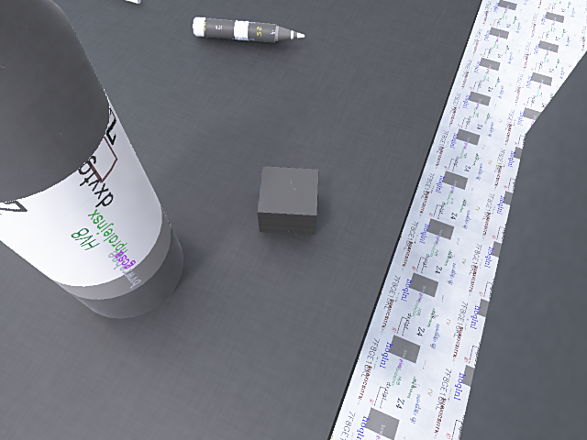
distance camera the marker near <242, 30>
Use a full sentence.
The estimated depth of the marker near <242, 30> from the camera is 41.5 centimetres.
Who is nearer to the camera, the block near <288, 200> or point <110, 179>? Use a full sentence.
For the block near <288, 200> versus point <110, 179>, closer to the camera is point <110, 179>.
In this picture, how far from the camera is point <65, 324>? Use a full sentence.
The picture puts point <65, 324> at a depth of 29.1 centimetres.
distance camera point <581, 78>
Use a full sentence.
Looking through the camera, point <581, 78> is about 101.1 centimetres away.
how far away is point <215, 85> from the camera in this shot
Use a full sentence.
The camera sees point <215, 85> at a depth of 39.8 centimetres.
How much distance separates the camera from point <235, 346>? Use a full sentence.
The picture puts point <235, 346> at a depth of 28.6 centimetres.
